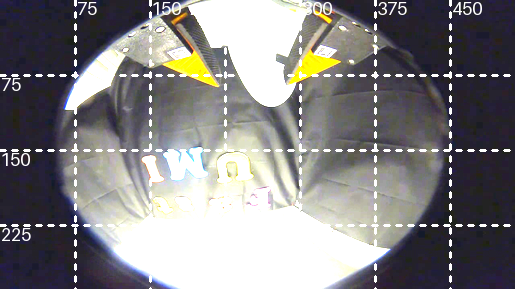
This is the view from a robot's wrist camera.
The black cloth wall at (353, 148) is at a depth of 69.2 cm.
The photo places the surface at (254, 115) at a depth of 105.4 cm.
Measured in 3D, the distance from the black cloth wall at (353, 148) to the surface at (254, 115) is 80.5 cm.
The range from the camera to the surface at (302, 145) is 114.5 cm.
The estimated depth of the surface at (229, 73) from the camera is 96.1 cm.
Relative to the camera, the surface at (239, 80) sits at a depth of 98.4 cm.
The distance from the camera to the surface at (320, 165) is 99.4 cm.
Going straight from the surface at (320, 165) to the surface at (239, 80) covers 105.4 cm.
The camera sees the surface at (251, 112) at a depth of 104.6 cm.
